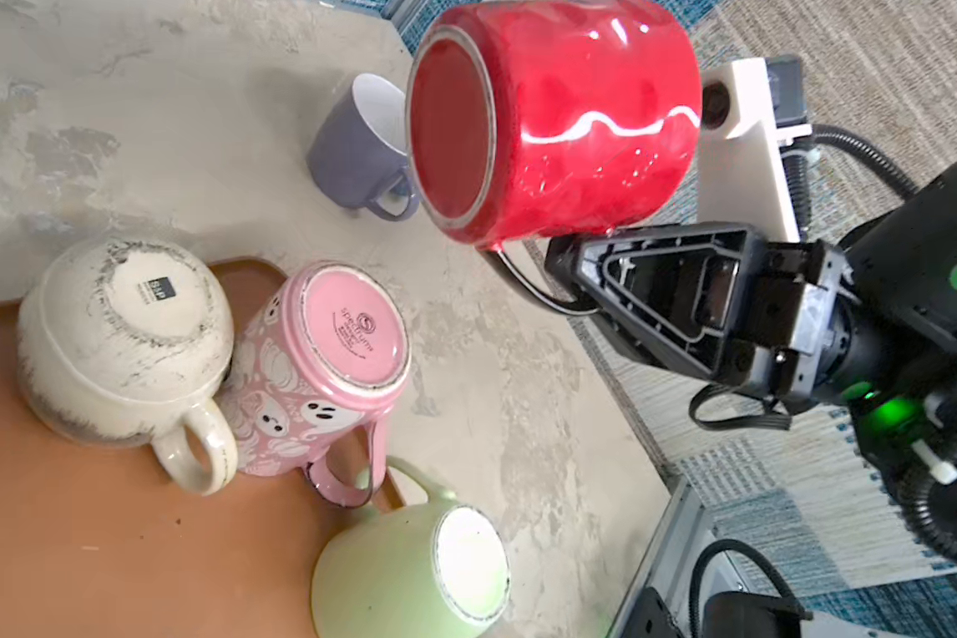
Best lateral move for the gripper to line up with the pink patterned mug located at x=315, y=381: left.
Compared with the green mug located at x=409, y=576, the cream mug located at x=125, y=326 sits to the left in the photo.
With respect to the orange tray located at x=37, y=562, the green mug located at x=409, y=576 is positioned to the right in the frame.
